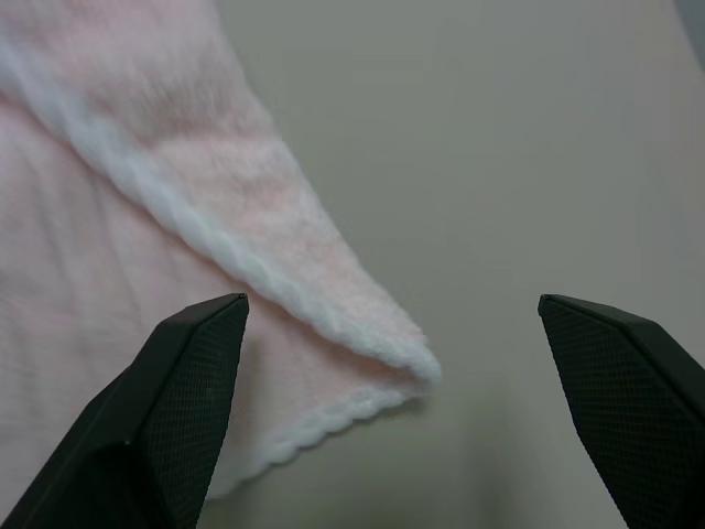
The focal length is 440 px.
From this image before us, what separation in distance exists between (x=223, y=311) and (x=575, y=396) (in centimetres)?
7.2

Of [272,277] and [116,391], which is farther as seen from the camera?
[272,277]

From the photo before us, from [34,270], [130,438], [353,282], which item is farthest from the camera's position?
[353,282]

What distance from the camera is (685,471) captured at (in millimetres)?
60

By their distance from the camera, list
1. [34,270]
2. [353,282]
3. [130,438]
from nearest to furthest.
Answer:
[130,438] < [34,270] < [353,282]

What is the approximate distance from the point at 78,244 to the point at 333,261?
66 millimetres

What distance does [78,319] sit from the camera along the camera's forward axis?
0.318ft

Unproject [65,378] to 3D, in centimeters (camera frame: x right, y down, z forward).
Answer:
(-6.0, 2.5, 9.4)

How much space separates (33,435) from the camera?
8.9 centimetres

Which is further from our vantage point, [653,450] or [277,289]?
[277,289]

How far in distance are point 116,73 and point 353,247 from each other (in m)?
0.079

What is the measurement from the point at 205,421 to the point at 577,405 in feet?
0.232

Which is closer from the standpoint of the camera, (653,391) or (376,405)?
(653,391)

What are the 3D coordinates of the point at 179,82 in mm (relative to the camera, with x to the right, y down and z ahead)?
(-43, -47, 114)

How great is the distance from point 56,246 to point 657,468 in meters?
0.122

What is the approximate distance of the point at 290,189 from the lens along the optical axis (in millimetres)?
132

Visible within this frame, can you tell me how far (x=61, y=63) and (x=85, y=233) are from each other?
1.57 inches

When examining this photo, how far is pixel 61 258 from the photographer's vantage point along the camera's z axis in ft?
0.323

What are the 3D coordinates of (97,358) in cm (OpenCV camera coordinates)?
(-5.5, 2.2, 9.7)

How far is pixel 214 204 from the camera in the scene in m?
0.118

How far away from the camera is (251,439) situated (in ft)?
0.377

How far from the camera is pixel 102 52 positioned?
0.106 m

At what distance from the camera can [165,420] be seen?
62mm
